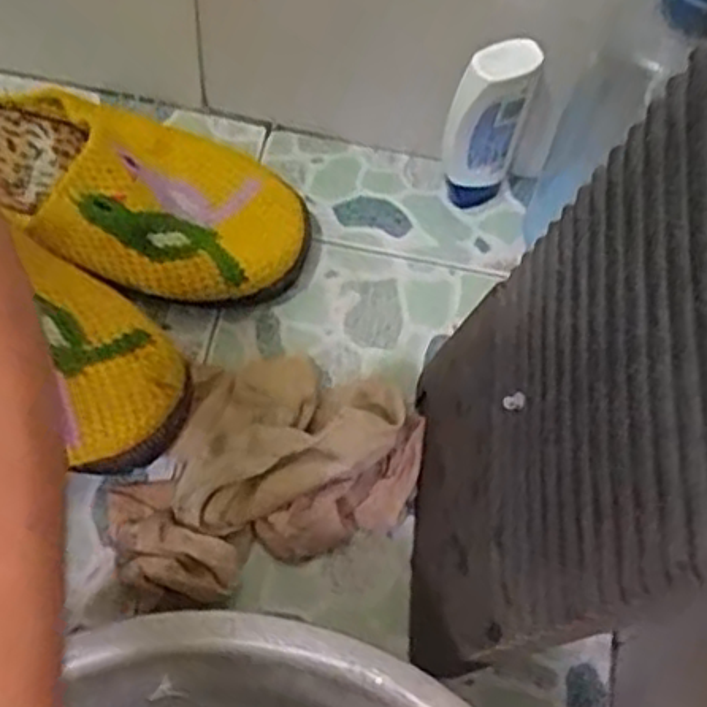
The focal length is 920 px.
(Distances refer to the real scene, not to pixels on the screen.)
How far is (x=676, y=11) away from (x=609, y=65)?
6.5cm

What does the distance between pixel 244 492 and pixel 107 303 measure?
0.14 metres

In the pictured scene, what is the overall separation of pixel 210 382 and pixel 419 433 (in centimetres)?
13.4

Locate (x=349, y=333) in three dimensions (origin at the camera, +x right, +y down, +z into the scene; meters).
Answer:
(-0.004, -0.010, 0.614)

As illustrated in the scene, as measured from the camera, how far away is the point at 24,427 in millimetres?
270

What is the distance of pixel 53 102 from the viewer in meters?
0.62

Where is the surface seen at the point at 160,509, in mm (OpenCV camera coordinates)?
(-118, 97, 547)

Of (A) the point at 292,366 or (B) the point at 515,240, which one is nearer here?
(A) the point at 292,366

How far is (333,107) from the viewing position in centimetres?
80.9

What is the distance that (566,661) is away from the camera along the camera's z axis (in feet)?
1.72

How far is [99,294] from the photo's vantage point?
1.839 ft

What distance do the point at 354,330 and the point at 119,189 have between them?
0.17 metres

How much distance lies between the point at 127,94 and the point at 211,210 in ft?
0.48

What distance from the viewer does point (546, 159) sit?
2.147 ft

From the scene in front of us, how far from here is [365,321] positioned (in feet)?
2.03

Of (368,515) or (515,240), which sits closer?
(368,515)

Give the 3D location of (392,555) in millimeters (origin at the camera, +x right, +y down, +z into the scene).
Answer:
(23, 125, 548)

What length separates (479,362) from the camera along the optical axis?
1.594 feet

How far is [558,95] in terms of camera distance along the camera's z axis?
1.968 feet

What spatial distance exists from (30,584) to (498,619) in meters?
0.21
